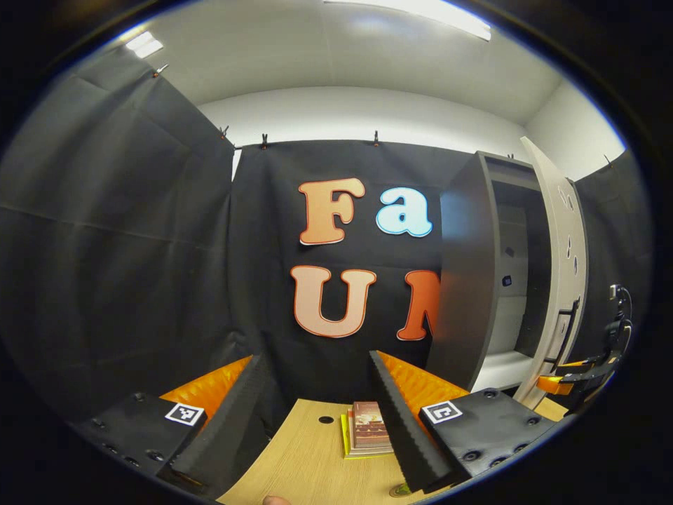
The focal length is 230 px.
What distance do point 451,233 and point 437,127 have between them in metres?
1.24

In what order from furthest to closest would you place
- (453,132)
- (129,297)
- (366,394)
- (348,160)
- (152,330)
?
(453,132), (348,160), (366,394), (152,330), (129,297)

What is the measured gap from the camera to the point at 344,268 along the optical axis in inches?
34.69

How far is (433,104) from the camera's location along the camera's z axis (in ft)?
4.54

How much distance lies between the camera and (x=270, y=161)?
101.2 cm

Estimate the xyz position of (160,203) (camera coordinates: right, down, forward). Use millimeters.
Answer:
(-525, -173, 510)

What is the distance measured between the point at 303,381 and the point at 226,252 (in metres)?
0.74

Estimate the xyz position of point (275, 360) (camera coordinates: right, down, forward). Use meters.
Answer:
(-0.267, 0.556, 0.880)

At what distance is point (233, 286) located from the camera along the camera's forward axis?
2.788ft

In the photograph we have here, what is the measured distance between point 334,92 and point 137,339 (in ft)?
6.93

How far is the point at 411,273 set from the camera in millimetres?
833

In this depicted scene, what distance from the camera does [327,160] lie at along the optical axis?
3.264 feet

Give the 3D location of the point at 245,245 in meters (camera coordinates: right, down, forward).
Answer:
(-0.389, -0.033, 0.900)

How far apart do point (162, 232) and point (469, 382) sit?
0.93 m

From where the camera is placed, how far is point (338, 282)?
0.88 metres

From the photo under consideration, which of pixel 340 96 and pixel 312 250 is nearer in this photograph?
pixel 312 250

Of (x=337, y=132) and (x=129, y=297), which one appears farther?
(x=337, y=132)

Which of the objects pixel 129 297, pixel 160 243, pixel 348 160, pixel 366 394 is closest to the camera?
pixel 129 297

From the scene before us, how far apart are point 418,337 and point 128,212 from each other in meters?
1.08

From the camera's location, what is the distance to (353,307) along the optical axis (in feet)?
2.79

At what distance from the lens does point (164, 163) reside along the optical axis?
1.639ft

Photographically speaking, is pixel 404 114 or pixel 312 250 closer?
pixel 312 250

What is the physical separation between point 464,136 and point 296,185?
4.510ft
